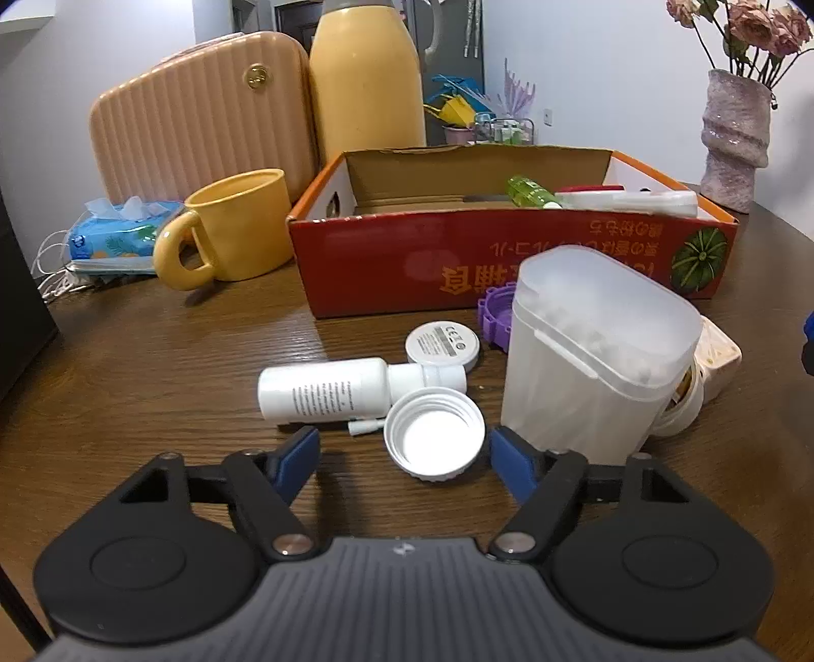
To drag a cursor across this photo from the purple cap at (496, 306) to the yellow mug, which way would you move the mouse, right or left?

left

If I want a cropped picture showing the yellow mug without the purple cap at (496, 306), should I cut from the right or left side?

right

